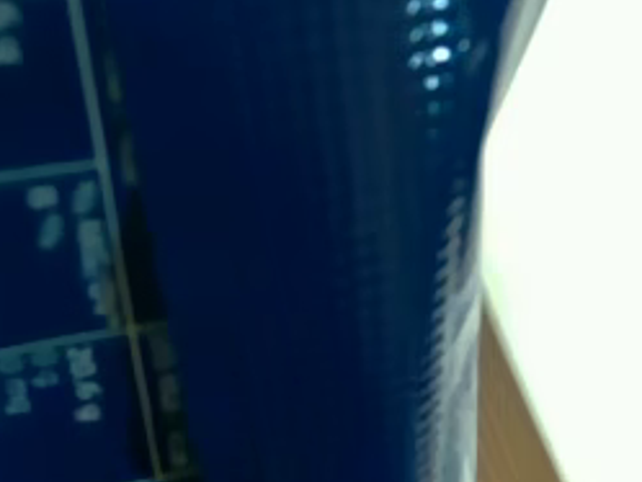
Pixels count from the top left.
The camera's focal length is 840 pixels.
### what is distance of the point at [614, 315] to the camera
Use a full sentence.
Relative to the camera, the point at [614, 315] sits at a depth of 49.7 centimetres.

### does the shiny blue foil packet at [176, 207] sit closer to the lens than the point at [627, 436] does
yes

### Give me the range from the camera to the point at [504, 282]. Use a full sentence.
The camera is separated from the point at [504, 282] by 54.5 centimetres.

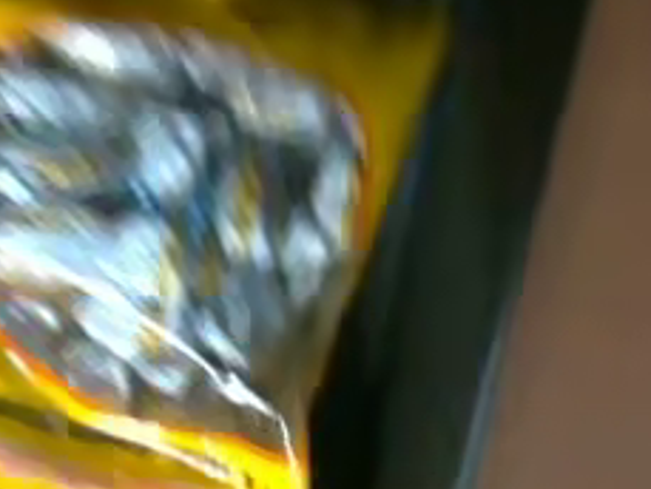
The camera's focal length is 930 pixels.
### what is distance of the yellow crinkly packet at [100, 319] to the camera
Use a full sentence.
Relative to the camera, the yellow crinkly packet at [100, 319] sits at a depth of 15.7 centimetres.

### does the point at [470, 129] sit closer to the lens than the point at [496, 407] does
yes

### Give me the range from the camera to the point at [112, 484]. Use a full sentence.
The camera is separated from the point at [112, 484] by 15.8 centimetres.

